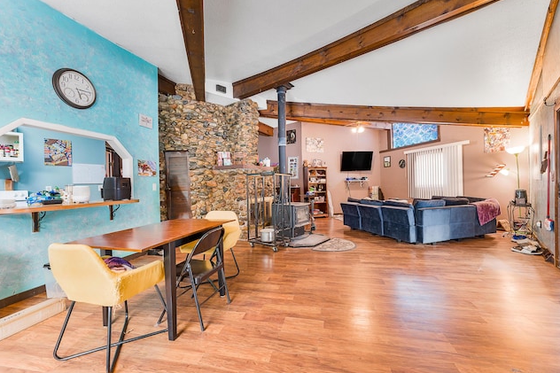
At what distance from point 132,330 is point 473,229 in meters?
5.55

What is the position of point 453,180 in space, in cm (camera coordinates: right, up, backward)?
(470, 17, -667)

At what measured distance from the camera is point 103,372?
4.94ft

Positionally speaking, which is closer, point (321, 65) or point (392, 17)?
point (392, 17)

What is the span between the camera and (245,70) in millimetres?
4453

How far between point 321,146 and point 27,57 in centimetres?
699

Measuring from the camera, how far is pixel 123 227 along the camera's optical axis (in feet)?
11.4

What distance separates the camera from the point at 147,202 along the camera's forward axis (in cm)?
383

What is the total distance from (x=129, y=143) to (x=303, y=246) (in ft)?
10.4

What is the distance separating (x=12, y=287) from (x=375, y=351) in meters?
3.28

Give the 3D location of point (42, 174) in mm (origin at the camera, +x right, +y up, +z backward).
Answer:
(-2504, 132, -2603)

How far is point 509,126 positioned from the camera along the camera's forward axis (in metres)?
5.48

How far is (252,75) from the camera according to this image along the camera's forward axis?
4703 mm

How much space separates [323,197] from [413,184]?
2.84 m

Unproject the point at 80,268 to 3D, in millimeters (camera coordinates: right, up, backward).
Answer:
(-1171, -483, -1443)

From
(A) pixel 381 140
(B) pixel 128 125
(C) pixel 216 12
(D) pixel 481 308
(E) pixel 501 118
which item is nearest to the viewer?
(D) pixel 481 308

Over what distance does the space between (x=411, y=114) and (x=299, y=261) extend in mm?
4686

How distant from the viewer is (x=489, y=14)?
2709 mm

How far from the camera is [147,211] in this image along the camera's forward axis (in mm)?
3836

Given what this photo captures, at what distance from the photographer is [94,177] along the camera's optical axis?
3112mm

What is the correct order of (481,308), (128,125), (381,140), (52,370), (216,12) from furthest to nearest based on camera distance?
(381,140) → (128,125) → (216,12) → (481,308) → (52,370)

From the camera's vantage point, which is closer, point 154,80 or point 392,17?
point 392,17

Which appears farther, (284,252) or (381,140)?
(381,140)
